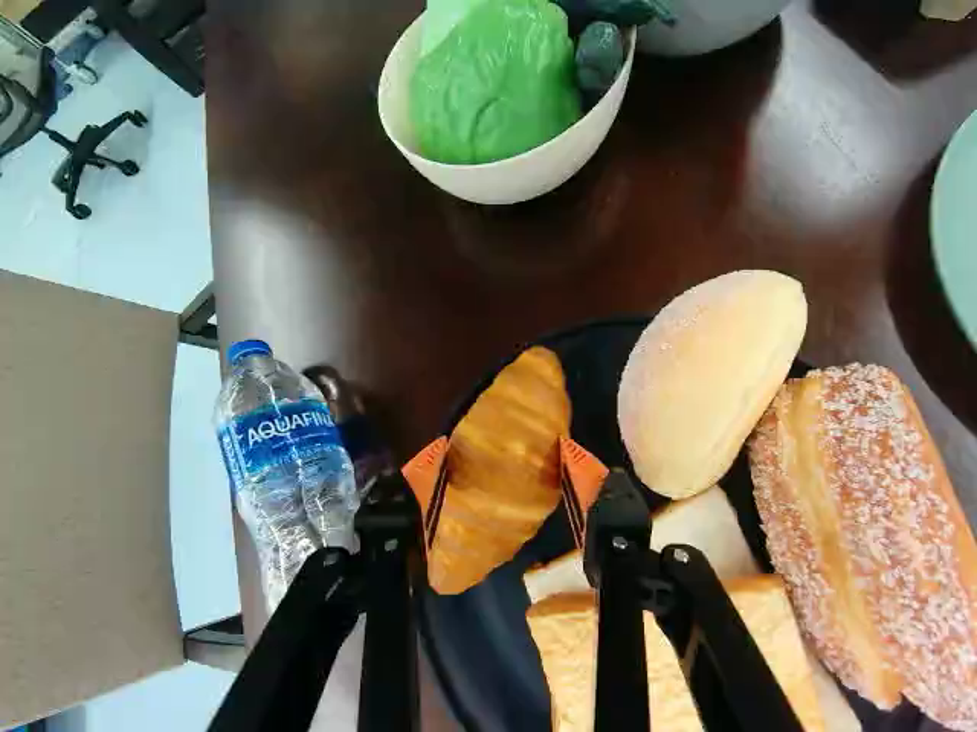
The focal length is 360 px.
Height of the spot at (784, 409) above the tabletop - 53 mm
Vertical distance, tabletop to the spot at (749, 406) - 54 mm
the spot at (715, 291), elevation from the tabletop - 61 mm
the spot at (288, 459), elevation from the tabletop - 50 mm
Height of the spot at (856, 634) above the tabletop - 54 mm
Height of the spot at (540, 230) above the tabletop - 0 mm
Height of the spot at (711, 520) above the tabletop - 27 mm
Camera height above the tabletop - 228 mm
